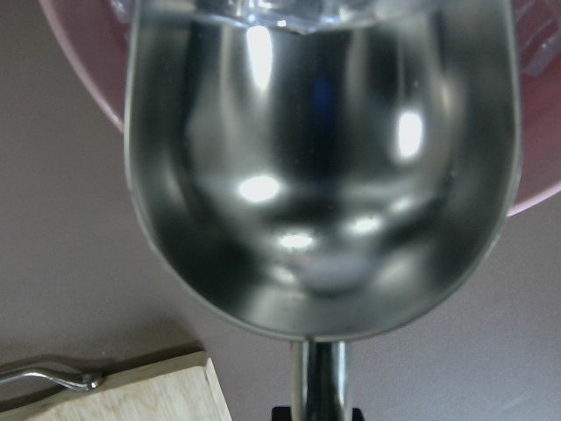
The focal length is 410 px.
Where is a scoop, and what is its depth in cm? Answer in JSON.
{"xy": [315, 174], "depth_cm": 11.4}
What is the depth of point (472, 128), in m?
0.112
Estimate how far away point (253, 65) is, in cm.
11.4
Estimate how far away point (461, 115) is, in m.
0.113
